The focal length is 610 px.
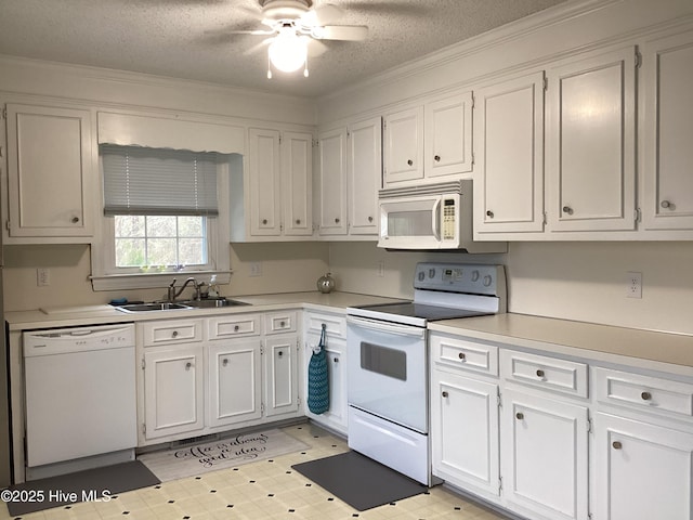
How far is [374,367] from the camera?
139 inches

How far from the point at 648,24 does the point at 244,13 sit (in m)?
1.80

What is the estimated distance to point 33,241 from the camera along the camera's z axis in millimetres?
3656

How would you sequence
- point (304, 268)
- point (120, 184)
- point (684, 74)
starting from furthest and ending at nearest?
point (304, 268)
point (120, 184)
point (684, 74)

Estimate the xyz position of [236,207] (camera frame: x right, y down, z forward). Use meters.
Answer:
(-0.82, -0.39, 4.57)

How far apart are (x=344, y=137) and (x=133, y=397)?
2262 mm

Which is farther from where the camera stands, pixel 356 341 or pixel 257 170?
pixel 257 170

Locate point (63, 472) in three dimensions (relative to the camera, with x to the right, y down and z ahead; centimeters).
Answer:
(-161, 121, 346)

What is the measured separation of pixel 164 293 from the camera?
437cm

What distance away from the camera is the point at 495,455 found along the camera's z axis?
2.82 m

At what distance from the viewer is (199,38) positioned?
327 centimetres

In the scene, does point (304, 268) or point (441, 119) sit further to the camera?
point (304, 268)

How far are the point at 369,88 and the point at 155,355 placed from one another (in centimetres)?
225

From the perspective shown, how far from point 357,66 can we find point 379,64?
14 cm

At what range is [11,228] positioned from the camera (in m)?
3.59

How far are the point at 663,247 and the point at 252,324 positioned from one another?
2.48m

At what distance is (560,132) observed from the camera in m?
2.90

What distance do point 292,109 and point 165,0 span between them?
1.93 m

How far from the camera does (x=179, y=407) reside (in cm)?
381

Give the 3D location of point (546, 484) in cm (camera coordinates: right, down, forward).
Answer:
(85, 95, 259)

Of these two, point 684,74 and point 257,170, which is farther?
point 257,170

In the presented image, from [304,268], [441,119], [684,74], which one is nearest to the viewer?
[684,74]

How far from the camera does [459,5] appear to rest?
112 inches
